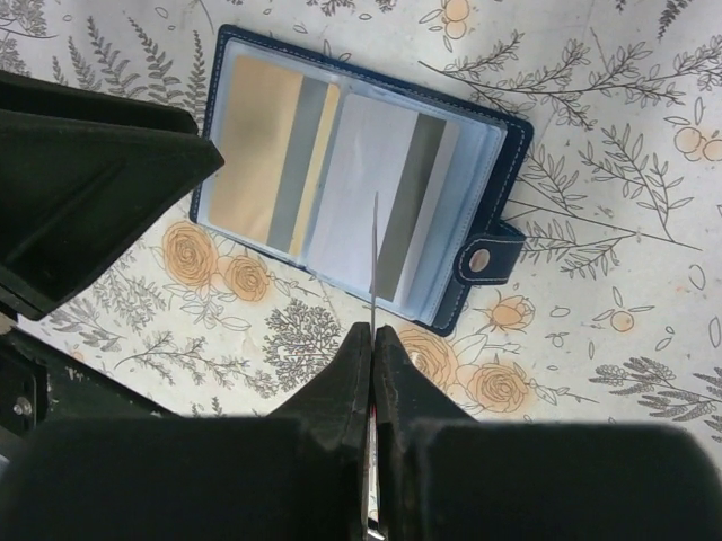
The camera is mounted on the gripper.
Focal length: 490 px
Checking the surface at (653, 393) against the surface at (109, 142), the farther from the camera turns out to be the surface at (653, 393).
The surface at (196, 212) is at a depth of 0.272 metres.
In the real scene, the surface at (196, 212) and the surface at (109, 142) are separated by 0.108 metres, point to point.
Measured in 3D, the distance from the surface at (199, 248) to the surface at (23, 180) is 0.131 metres.
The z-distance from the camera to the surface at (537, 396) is 0.229 metres.
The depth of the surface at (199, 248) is 0.285 metres.
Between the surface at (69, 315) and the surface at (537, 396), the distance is 0.309 metres.
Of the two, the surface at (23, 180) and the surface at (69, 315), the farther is the surface at (69, 315).
